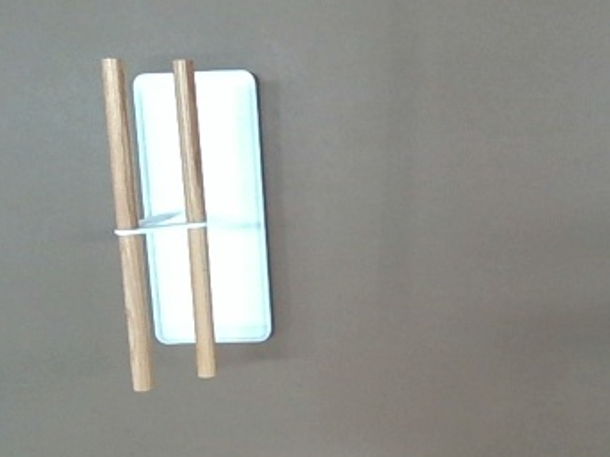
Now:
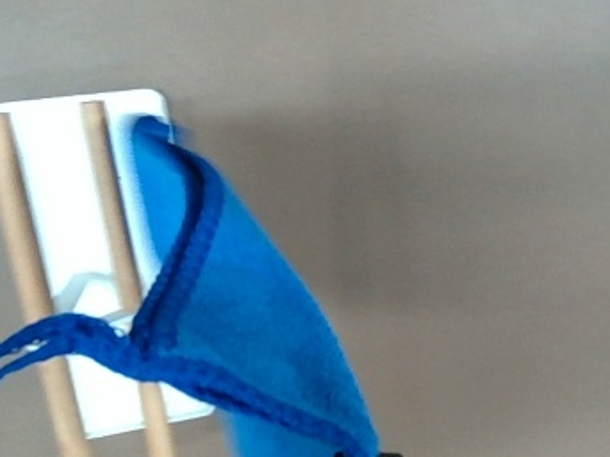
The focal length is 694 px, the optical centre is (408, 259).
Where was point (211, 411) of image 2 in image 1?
[266, 338]
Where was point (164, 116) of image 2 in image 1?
[254, 95]
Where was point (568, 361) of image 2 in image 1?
[597, 353]
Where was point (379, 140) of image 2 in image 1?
[427, 125]
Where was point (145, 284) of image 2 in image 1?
[208, 205]
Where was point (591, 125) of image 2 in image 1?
out of view
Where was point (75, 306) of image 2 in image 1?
[169, 229]
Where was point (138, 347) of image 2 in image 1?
moved
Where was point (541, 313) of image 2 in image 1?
[571, 301]
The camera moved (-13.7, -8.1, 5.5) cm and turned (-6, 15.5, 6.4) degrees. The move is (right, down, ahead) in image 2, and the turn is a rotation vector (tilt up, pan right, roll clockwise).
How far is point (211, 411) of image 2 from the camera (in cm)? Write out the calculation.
Match in image 1: (266, 338)
Lens distortion: small
With the camera's turn undone = (266, 338) rotated by (6, -15.5, -6.4) degrees = (63, 297)
Shift in x = 63 - 211 = -148 px
Pixels from centre = 63 - 408 = -345 px
Depth = (focal length × move right - pixels from centre × move ahead) / shift = (694 × (-13.7) - (-345) × 5.5) / (-148) = (-9507.8 - (-1897.5)) / (-148) = -7610.3 / (-148) = 51.4 cm
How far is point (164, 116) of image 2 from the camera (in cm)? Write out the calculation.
Match in image 1: (254, 95)
Lens distortion: small
With the camera's turn undone = (254, 95) rotated by (6, -15.5, -6.4) degrees = (5, 25)
Shift in x = 5 - 164 = -159 px
Pixels from centre = 5 - 408 = -403 px
Depth = (focal length × move right - pixels from centre × move ahead) / shift = (694 × (-13.7) - (-403) × 5.5) / (-159) = (-9507.8 - (-2216.5)) / (-159) = -7291.3 / (-159) = 45.9 cm
